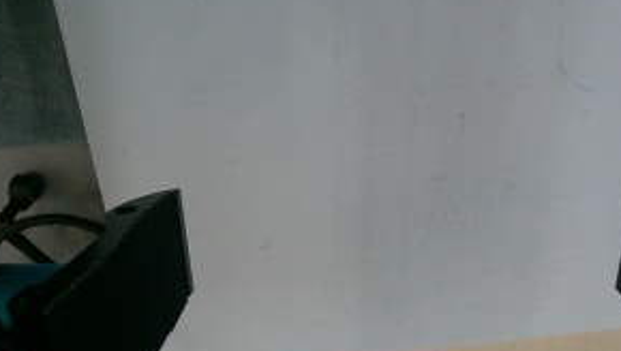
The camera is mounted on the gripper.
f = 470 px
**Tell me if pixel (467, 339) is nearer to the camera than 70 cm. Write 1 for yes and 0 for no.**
1

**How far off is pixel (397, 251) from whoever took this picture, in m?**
0.327 m

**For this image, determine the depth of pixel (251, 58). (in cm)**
28.7 cm

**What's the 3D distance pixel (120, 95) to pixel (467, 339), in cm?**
30.2 cm

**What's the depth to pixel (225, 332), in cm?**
34.8 cm

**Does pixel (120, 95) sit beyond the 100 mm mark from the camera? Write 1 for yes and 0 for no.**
1

